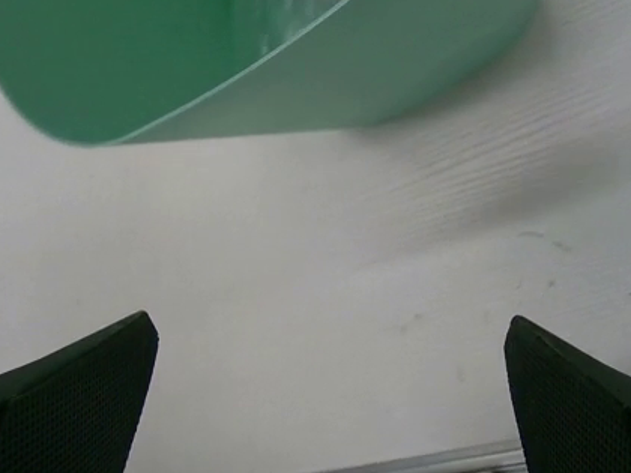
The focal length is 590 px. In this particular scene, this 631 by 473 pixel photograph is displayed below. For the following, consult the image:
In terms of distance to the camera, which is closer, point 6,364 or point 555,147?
point 555,147

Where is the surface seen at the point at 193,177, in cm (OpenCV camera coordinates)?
(-10.0, -4.8, 49.6)

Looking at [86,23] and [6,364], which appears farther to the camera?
[6,364]

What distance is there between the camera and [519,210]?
39.5 centimetres

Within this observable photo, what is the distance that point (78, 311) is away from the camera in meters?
0.568

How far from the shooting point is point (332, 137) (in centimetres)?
44.2

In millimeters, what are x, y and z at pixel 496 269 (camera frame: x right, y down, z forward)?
(128, 23, 406)

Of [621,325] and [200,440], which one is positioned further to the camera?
[200,440]

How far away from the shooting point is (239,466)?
1.709ft

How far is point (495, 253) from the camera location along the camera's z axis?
0.405m

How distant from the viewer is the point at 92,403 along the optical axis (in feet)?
0.381

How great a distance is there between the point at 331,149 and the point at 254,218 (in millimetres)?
86

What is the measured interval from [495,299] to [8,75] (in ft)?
1.055

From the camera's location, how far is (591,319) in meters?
0.385

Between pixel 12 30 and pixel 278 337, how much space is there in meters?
0.314

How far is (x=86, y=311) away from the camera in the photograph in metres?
0.565

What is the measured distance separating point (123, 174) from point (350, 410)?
28.0cm
